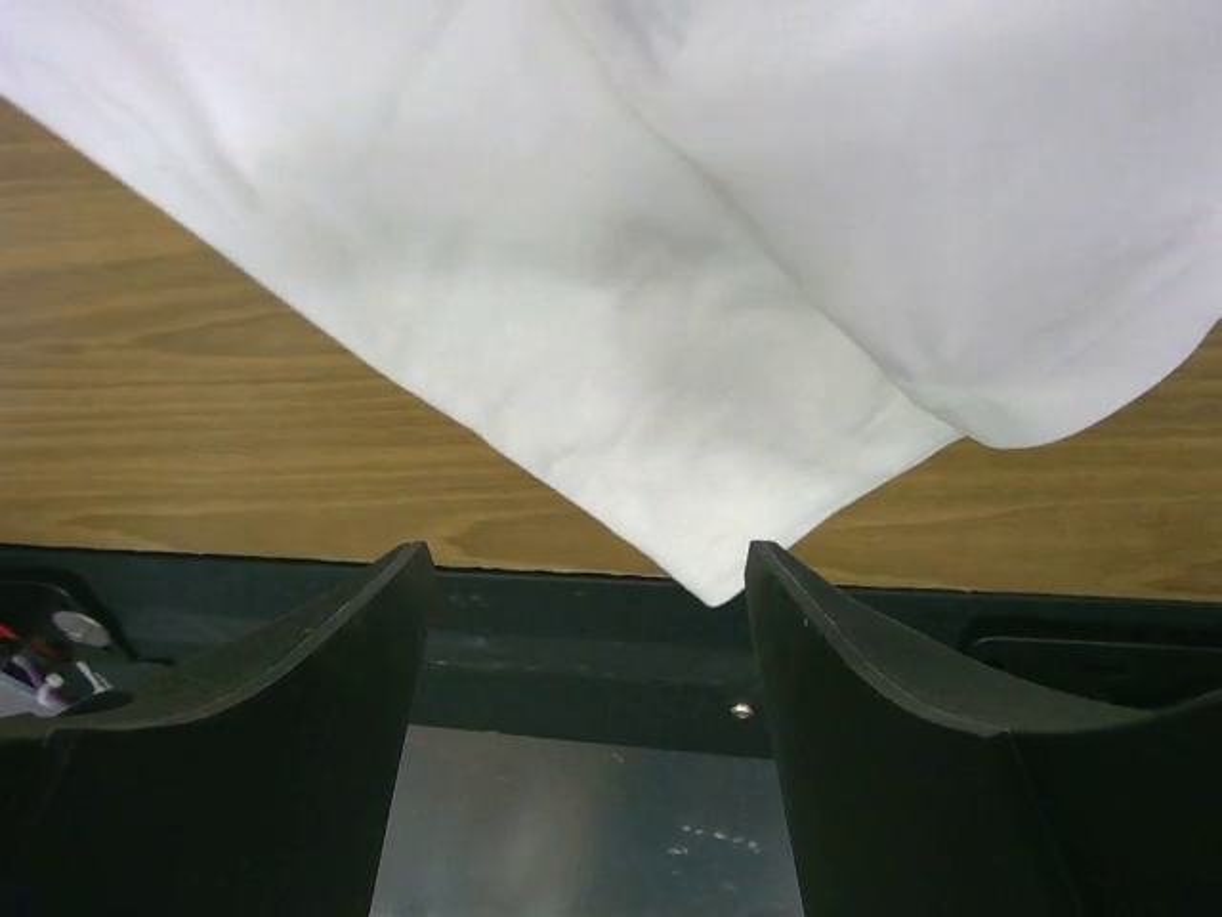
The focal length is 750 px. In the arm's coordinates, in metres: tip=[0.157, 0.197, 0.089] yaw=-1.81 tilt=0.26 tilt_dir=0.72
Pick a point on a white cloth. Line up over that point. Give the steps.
White cloth: at (718, 256)
Where the gripper would land: (655, 340)
Gap right in the picture: about 0.015 m
Gap up in the picture: about 0.026 m
Picture right, in the arm's axes = (cos(yaw), sin(yaw)) = (cos(-1.81), sin(-1.81)) = (-0.237, -0.972)
Picture up, in the arm's axes = (-sin(yaw), cos(yaw)) = (0.972, -0.237)
Move = gap right * picture right + gap up * picture up = 0.015 * (-0.237, -0.972) + 0.026 * (0.972, -0.237) = (0.022, -0.021) m
New position = tip + move = (0.157, 0.197) + (0.022, -0.021) = (0.179, 0.176) m
Distance to move = sqrt(0.022^2 + (-0.021)^2) = 0.030 m
Lined up before the move (within 0.02 m)? 0.030 >= 0.02, so no
